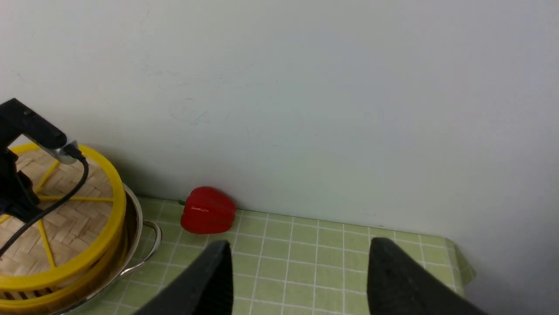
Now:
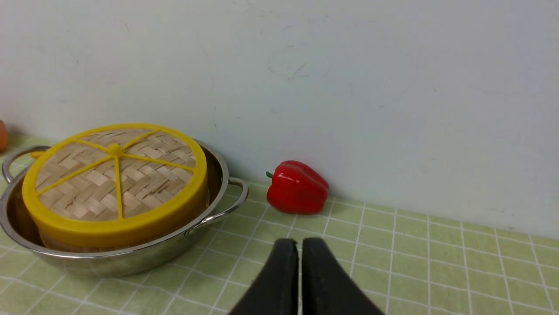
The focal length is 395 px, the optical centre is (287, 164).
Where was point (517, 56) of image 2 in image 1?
[375, 115]
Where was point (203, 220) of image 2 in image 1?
[123, 270]
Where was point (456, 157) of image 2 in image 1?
[336, 181]
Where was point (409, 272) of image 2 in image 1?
[300, 280]
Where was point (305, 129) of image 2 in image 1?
[209, 162]
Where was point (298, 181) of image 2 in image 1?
[207, 210]
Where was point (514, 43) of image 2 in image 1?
[372, 107]
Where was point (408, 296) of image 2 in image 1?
[298, 302]
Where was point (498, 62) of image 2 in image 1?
[361, 119]
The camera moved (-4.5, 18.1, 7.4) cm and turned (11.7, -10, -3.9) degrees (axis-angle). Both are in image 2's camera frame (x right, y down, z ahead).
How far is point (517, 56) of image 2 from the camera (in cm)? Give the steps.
In image 1: (375, 115)
Lens distortion: small
Corrected for the turn = (375, 115) rotated by (-11.7, 10, 3.9) degrees = (451, 205)
Parallax in y = 205 − 56 = 149 px
Pixels from centre = 205 − 164 = 41 px
Depth = (focal length × move down − pixels from centre × move ahead) / parallax = (395 × 18.1 − 41 × 7.4) / 149 = (7149.5 − 303.4) / 149 = 6846.1 / 149 = 45.9 cm
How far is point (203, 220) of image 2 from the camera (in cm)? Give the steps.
In image 1: (123, 270)
Lens distortion: small
Corrected for the turn = (123, 270) rotated by (-11.7, 10, 3.9) degrees = (181, 344)
Parallax in y = 344 − 220 = 124 px
Pixels from centre = 344 − 164 = 180 px
Depth = (focal length × move down − pixels from centre × move ahead) / parallax = (395 × 18.1 − 180 × 7.4) / 124 = (7149.5 − 1332) / 124 = 5817.5 / 124 = 46.9 cm
